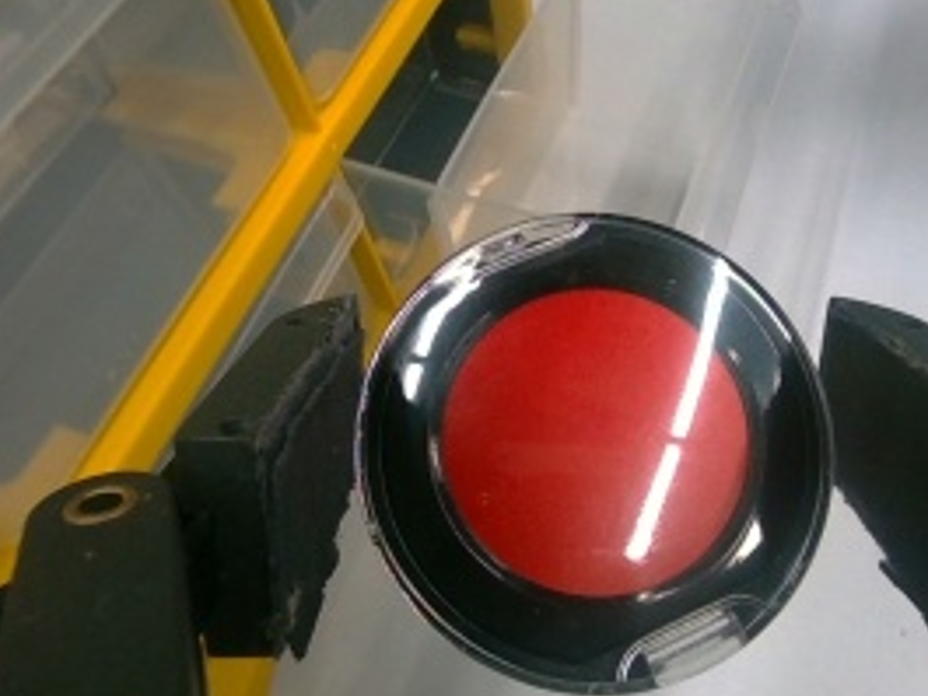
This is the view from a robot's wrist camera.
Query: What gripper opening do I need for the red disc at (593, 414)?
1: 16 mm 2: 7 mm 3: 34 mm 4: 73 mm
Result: 3
